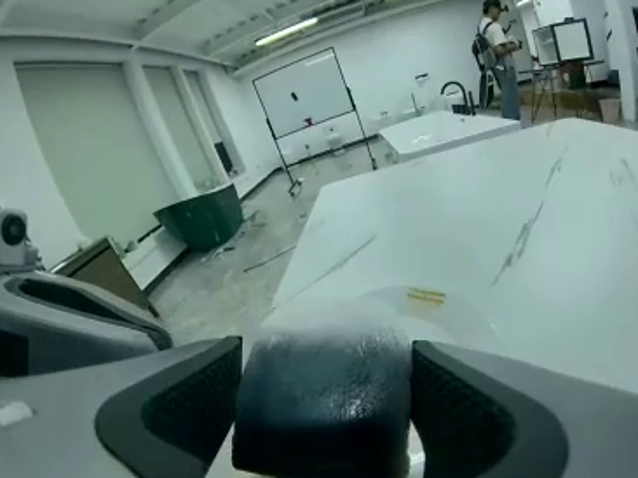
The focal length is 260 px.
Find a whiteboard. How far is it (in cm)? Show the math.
Location: (302, 95)
Edge pixels: (292, 62), (314, 125)
Apparent span = √((314 − 292)² + (125 − 62)²) = 67 px
Actual span ≈ 94.0 cm
Distance from the camera = focal length × actual span / apparent span = 260 × 94.0 / 67 = 364.8 cm
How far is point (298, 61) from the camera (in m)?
3.306
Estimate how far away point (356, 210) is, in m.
0.471
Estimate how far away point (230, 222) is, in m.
3.137
